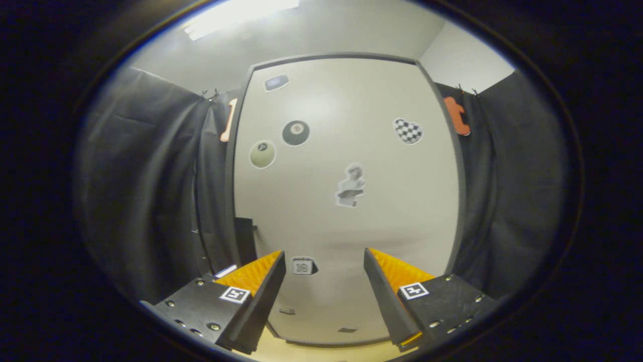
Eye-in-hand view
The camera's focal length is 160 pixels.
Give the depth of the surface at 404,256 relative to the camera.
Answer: 20.6cm
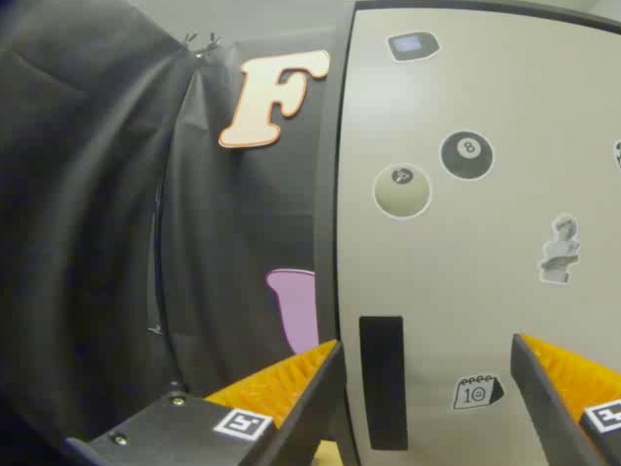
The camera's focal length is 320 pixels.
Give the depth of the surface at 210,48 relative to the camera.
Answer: 95.0cm
